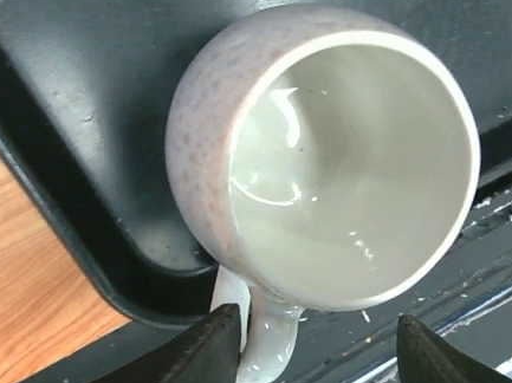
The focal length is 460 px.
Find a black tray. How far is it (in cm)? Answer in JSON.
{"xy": [66, 63], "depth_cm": 16.4}
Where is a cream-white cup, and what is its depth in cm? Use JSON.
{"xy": [324, 148], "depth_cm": 19.7}
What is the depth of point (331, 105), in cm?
18.6
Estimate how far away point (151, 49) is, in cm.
17.1
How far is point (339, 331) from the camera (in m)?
0.252
